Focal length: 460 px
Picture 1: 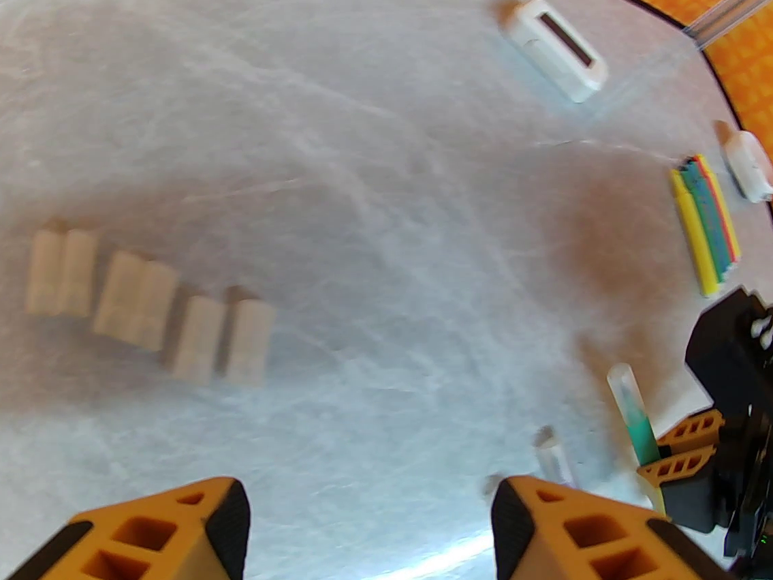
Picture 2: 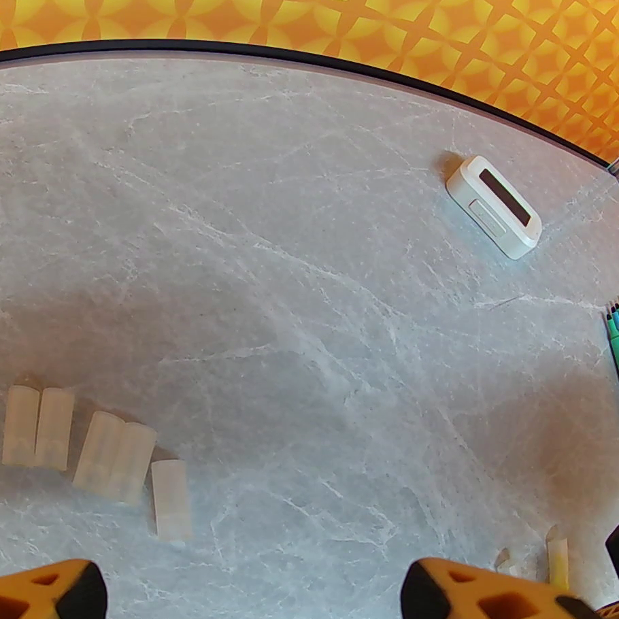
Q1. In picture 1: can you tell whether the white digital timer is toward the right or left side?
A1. right

